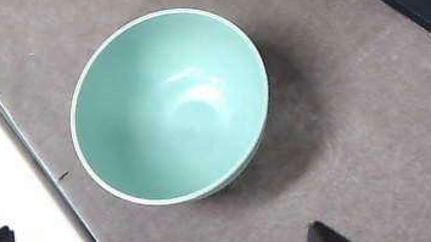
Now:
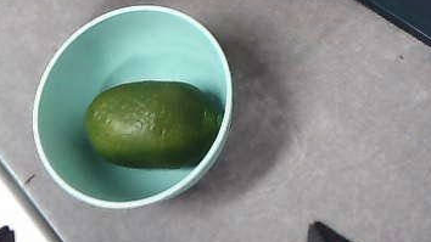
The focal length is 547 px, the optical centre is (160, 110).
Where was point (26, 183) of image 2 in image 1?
[59, 179]
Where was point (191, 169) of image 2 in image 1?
[223, 171]
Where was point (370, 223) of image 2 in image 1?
[404, 231]
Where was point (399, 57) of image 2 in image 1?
out of view
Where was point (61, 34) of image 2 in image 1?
[98, 36]
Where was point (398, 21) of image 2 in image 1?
out of view
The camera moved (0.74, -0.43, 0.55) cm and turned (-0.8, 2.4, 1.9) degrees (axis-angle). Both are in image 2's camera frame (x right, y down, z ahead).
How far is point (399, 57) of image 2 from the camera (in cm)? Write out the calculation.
In image 1: out of view, so can't triangulate
Depth ≈ 32.3 cm
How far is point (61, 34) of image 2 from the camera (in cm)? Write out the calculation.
In image 1: (98, 36)
Lens distortion: small
With the camera's turn undone = (98, 36) rotated by (0.8, -2.4, -1.9) degrees = (72, 30)
Shift in x = 72 - 61 = 11 px
Pixels from centre = 72 - 160 = -88 px
Depth = (focal length × move right - pixels from centre × move ahead) / shift = (547 × 0.74 - (-88) × 0.55) / 11 = (404.78 - (-48.4)) / 11 = 453.18 / 11 = 41.2 cm
